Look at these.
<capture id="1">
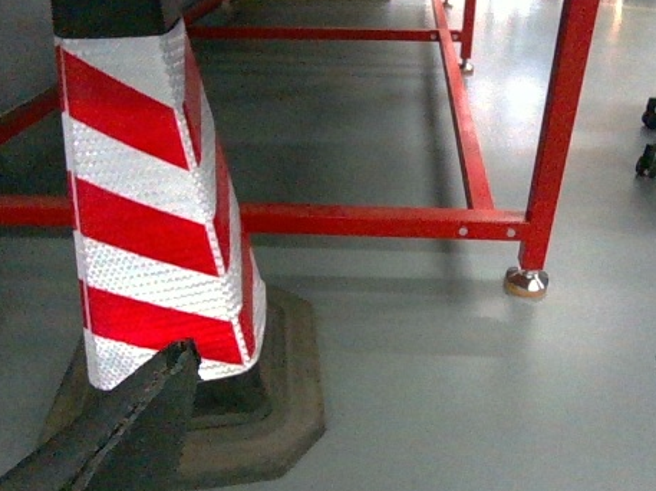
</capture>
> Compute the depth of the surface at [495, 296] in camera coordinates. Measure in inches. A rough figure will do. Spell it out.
forty inches
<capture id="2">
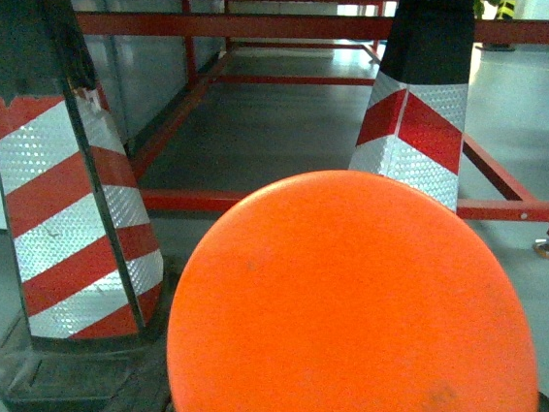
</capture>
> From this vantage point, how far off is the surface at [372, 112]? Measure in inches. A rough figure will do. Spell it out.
twenty-five inches
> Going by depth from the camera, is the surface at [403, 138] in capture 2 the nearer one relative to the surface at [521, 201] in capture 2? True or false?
true
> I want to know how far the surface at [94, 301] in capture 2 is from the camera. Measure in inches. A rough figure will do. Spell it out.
twenty-five inches
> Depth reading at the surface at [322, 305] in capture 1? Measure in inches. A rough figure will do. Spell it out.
forty inches
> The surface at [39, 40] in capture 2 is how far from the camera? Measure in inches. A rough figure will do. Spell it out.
nineteen inches
